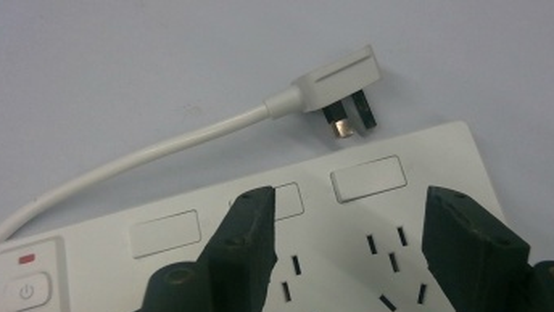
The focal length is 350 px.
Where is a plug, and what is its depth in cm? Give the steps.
Pixel: (334, 82)
Opposite edges: (315, 69), (344, 135)
Apparent span = √((344 − 315)² + (135 − 69)²) = 72 px
Physical span ≈ 3.3 cm
Distance = focal length × physical span / apparent span = 350 × 3.3 / 72 = 16.0 cm
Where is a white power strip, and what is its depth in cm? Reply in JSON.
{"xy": [358, 311], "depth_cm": 13.4}
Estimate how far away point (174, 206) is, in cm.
14.8
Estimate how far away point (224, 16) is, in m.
0.200
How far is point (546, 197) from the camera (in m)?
0.164
